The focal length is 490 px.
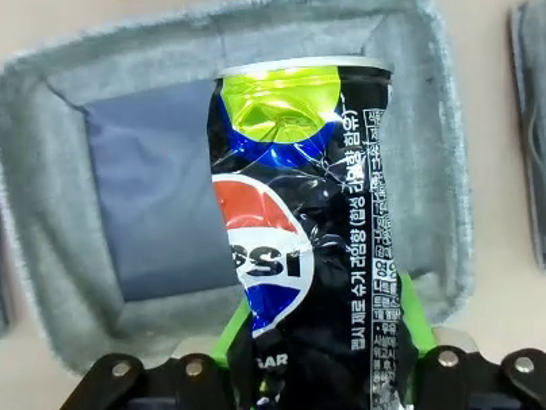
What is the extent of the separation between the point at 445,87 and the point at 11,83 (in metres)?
0.271

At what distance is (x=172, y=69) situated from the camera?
336 millimetres

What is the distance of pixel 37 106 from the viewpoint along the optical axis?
1.049ft

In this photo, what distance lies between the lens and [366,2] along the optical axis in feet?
0.908

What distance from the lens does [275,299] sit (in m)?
0.122

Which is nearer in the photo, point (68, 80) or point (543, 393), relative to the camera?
point (543, 393)

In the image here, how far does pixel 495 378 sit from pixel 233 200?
75 millimetres

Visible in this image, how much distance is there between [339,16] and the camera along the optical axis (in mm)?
310

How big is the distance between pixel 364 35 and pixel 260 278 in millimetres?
253

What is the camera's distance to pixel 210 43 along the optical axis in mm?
327

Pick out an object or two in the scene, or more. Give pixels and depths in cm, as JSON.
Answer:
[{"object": "dark blue Pepsi can", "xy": [304, 248], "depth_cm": 11.8}]

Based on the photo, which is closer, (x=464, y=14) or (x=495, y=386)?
(x=495, y=386)

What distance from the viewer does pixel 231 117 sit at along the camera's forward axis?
117 millimetres

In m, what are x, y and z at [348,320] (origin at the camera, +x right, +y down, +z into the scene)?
(0.019, 0.029, 0.121)

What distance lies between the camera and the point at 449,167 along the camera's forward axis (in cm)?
29.0

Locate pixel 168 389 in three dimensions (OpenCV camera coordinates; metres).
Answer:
(-0.025, 0.043, 0.108)

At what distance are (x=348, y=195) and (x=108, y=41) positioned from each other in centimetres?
22.4

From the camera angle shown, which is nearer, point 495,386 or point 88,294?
point 495,386
